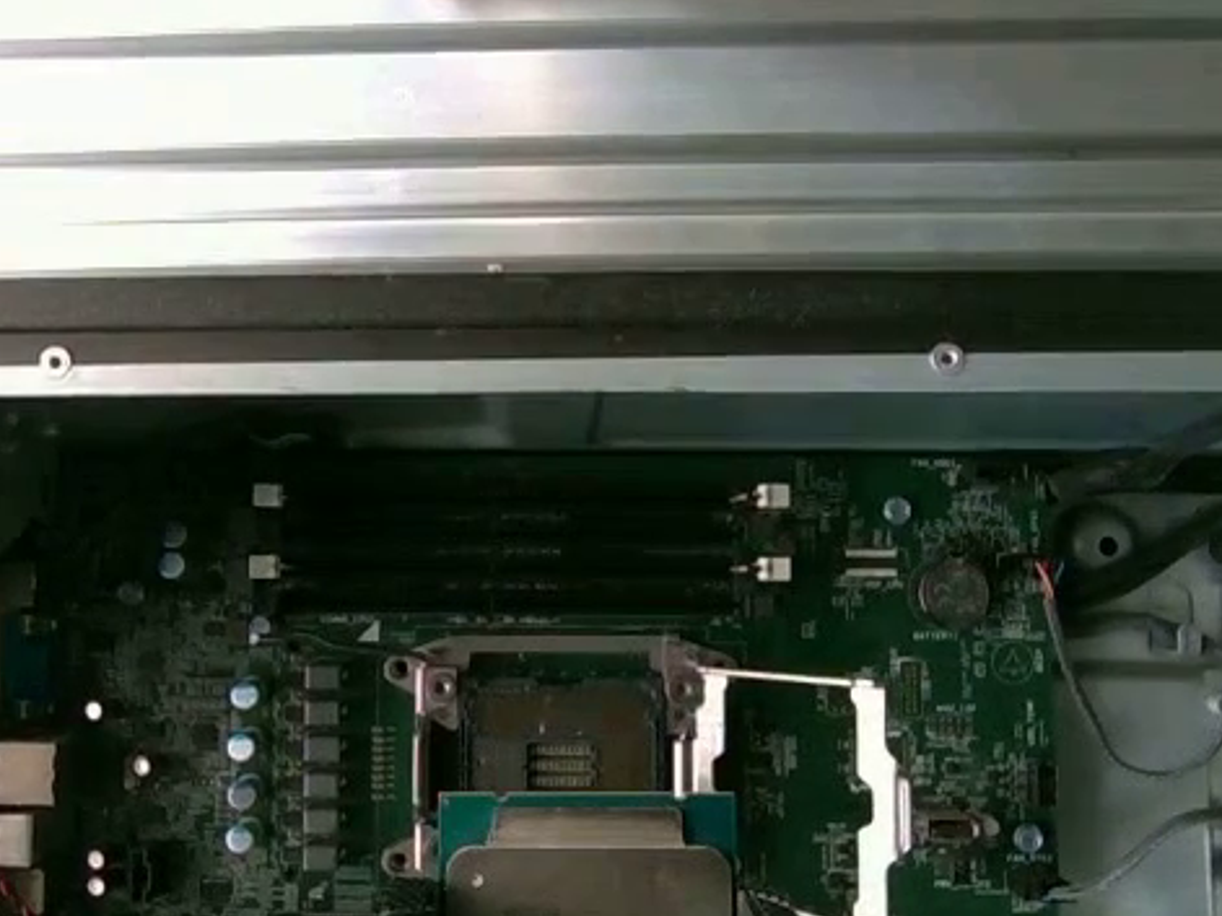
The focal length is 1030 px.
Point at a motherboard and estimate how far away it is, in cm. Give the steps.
Pixel: (286, 644)
Endpoints: (62, 736), (1050, 748)
Span in pixels = sqrt((1050 - 62)^2 + (748 - 736)^2) = 988 px
Real span: about 28.5 cm
Distance from the camera = focal length * real span / span in pixels = 1030 * 28.5 / 988 = 29.7 cm
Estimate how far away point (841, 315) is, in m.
0.156
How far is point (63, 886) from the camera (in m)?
0.294
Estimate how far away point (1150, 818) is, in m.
0.307
